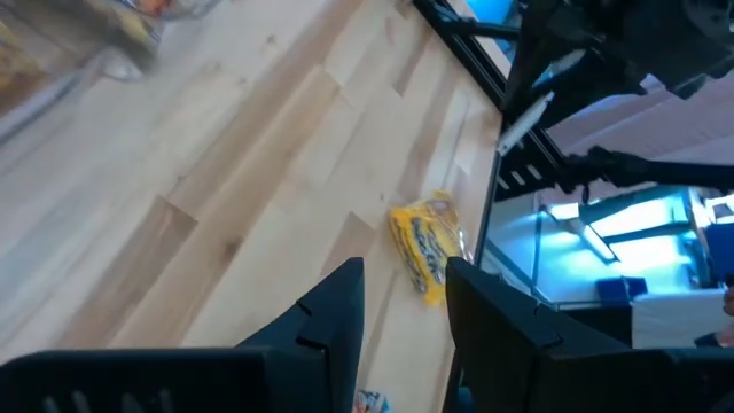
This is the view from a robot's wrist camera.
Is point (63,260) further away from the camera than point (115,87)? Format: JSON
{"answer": false}
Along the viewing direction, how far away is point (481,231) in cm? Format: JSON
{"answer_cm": 65}
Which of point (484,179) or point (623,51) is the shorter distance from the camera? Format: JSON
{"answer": "point (623,51)"}
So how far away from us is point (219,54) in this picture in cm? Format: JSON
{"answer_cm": 39}
